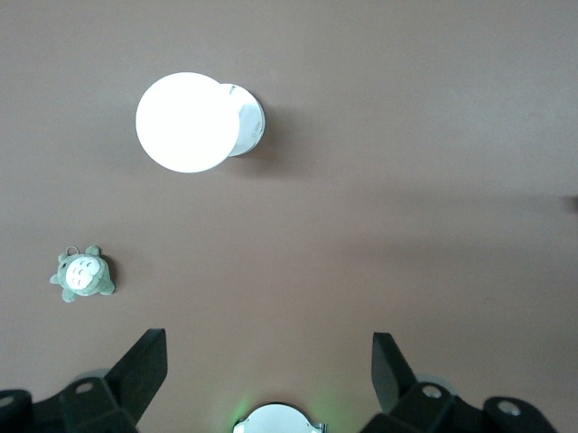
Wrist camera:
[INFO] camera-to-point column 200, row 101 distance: 399 mm
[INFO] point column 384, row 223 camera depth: 637 mm
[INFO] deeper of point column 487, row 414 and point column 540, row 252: point column 540, row 252
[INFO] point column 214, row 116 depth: 400 mm
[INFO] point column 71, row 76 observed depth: 609 mm
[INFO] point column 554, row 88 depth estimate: 574 mm
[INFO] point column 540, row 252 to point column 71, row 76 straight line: 896 mm
